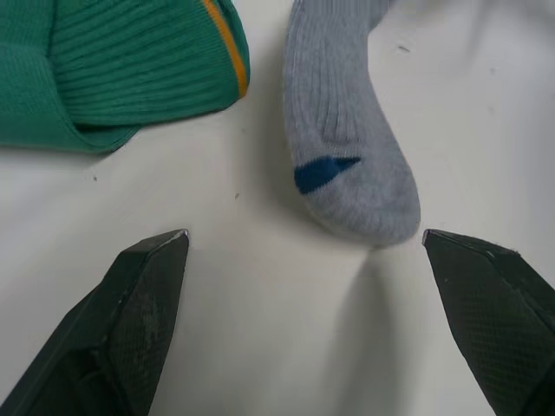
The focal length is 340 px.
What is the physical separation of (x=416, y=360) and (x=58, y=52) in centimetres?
14.8

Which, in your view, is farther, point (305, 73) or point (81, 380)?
point (305, 73)

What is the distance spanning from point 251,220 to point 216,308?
32 mm

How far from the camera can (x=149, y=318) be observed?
7.1cm

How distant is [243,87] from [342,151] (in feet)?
0.156

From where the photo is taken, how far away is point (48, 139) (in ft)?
0.318

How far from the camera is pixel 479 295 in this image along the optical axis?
74 mm

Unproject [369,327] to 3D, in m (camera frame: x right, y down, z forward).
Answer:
(0.031, 0.039, 0.112)

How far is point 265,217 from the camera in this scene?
120mm

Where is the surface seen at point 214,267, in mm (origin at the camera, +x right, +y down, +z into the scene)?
(-20, 19, 107)

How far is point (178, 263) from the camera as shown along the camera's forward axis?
0.090 metres

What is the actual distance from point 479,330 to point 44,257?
113mm

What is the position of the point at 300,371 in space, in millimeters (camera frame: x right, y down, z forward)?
(7, 48, 101)

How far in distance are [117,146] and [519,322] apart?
0.390ft

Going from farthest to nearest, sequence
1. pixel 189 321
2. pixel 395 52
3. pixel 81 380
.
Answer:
1. pixel 395 52
2. pixel 189 321
3. pixel 81 380

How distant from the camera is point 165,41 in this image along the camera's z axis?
0.110 m

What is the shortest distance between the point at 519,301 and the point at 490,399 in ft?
0.083

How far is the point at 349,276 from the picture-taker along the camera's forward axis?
0.119 m

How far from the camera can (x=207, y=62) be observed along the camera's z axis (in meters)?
0.118

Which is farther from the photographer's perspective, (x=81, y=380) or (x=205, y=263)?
(x=205, y=263)

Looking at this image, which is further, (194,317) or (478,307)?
(194,317)

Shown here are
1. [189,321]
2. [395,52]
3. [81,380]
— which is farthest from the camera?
[395,52]

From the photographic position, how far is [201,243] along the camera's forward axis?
11.0cm
